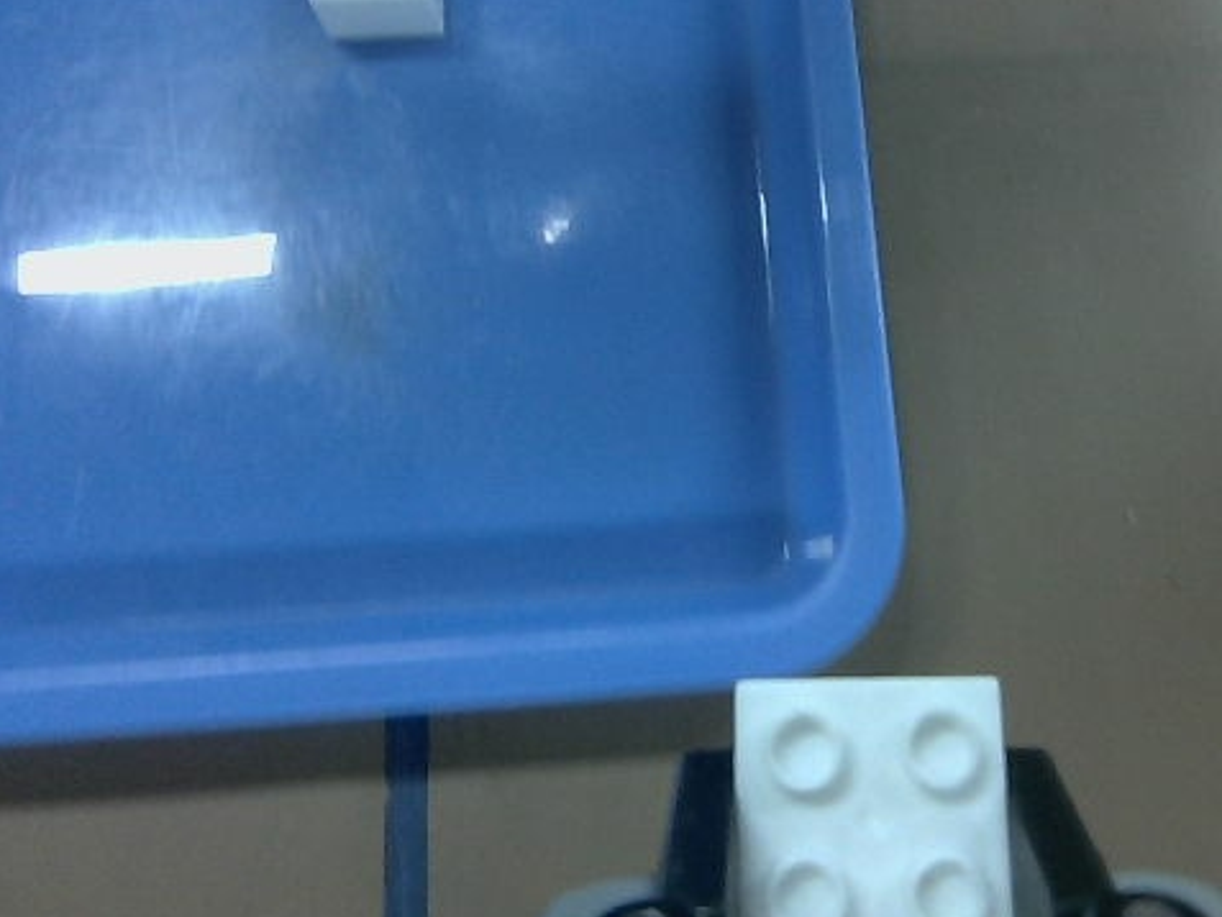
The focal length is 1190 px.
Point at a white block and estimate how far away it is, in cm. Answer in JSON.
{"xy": [869, 779], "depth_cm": 14.2}
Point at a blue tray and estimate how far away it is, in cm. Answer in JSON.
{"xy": [534, 434], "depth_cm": 30.7}
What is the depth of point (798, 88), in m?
0.31
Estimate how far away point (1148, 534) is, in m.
0.31
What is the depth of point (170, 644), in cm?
27.8
